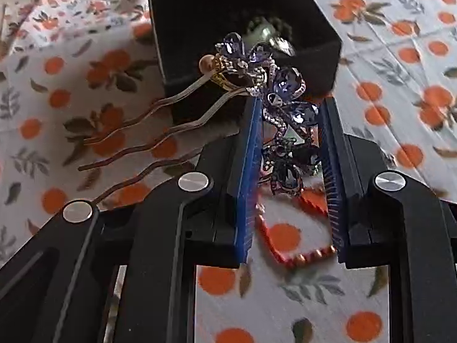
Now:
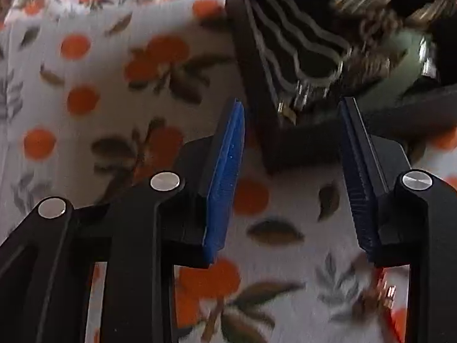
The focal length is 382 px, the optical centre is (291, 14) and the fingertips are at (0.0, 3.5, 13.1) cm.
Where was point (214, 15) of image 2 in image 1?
[147, 33]
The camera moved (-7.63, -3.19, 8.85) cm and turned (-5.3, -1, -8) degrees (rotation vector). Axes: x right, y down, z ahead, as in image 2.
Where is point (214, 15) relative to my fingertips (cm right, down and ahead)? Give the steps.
In image 1: (147, 33)
Lens distortion: too large to triangulate
Depth ≈ 25.6 cm
Right of the camera = (x - centre x) * depth / focal length = (214 - 291) * 25.6 / 382 = -5.2 cm
Down from the camera = (y - centre y) * depth / focal length = (15 - 14) * 25.6 / 382 = 0.1 cm
From the fingertips = (right, down, depth) - fingertips = (-5.2, 0.1, 25.6) - (0.0, 3.5, 13.1) = (-5.2, -3.4, 12.5) cm
Would the fingertips close on that exact spot? no
